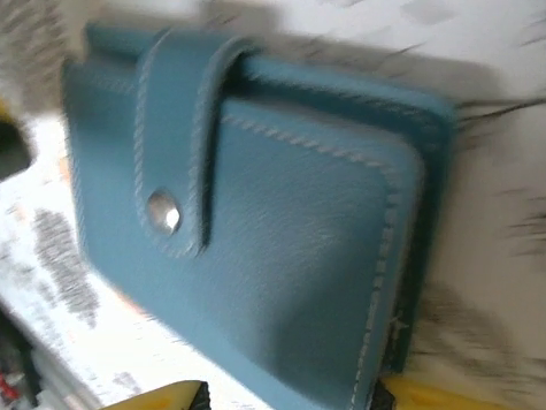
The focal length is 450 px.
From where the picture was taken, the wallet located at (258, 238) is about 8.8 cm away.
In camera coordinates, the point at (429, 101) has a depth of 6.7 cm.
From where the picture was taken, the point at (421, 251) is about 7.6 cm away.
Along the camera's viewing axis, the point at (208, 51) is 8.4 cm out.
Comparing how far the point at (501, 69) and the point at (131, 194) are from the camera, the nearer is the point at (501, 69).
